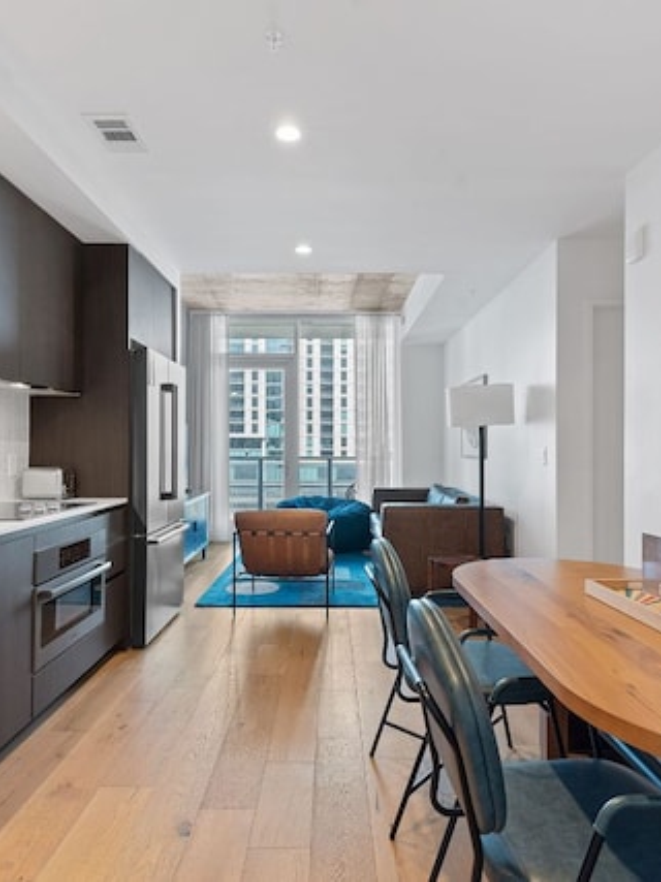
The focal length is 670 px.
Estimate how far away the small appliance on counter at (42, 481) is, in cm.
372.1
